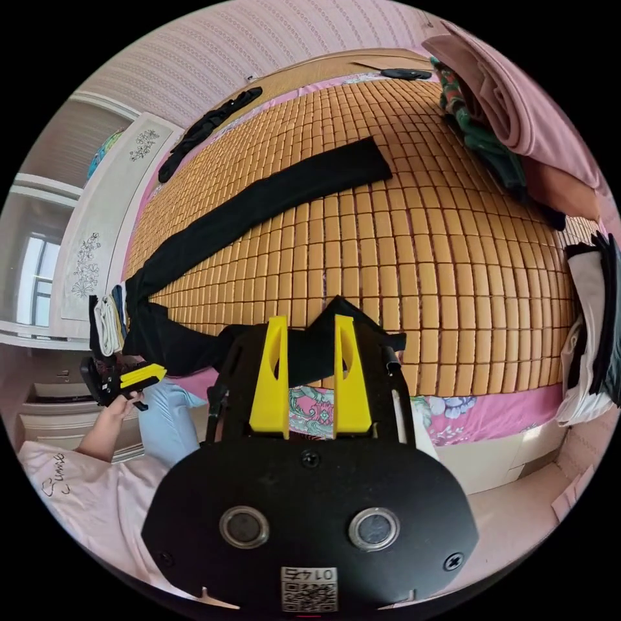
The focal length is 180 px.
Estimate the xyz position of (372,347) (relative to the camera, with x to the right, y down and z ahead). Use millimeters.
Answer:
(31, 16, 89)

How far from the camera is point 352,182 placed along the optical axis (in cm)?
21.7

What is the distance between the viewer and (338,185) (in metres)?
0.224

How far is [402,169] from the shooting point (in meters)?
0.197

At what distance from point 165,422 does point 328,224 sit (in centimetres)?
62.3

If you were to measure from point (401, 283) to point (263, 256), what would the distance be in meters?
0.207

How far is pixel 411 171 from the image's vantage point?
7.56 inches

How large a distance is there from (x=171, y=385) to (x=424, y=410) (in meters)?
0.668

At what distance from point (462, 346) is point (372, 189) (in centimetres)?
23.6

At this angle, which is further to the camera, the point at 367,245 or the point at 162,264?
the point at 162,264

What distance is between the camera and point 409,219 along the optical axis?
0.192m

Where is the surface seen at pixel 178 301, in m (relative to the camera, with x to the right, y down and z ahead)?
(-0.332, -0.038, 0.376)

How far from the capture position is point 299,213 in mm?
255

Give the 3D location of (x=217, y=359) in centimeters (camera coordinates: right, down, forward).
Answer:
(-16.9, 7.7, 29.4)

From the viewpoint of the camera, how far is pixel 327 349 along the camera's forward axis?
215mm

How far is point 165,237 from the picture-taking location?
18.36 inches

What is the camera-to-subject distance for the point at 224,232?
311mm

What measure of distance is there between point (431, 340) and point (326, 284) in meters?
0.143

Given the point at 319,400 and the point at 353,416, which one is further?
the point at 319,400

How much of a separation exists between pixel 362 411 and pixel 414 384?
15.8cm

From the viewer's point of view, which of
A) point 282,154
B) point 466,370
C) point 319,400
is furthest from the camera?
point 282,154

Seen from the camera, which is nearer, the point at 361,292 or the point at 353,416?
the point at 353,416

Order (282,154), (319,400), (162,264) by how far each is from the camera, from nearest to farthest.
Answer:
(319,400), (282,154), (162,264)
